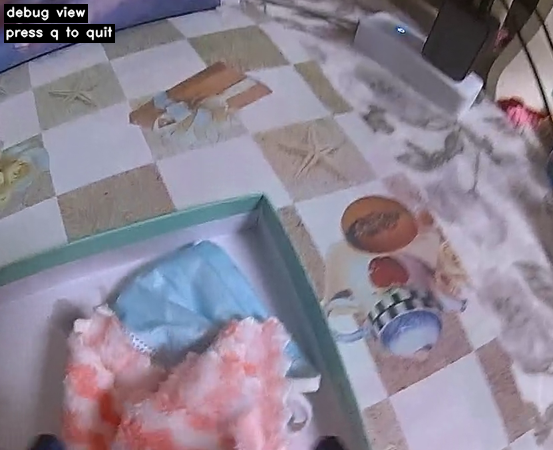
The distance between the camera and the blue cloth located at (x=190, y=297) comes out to 18.5 cm.
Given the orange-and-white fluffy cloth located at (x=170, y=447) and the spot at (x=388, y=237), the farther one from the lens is the spot at (x=388, y=237).
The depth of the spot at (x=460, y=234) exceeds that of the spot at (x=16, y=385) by 9.4 cm.
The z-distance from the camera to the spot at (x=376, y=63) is 34.5 cm.
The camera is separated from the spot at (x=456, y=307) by 22.9 cm.
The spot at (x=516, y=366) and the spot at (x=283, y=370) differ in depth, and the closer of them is the spot at (x=283, y=370).
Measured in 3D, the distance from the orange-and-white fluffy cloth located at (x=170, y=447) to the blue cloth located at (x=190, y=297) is 8.2 cm.
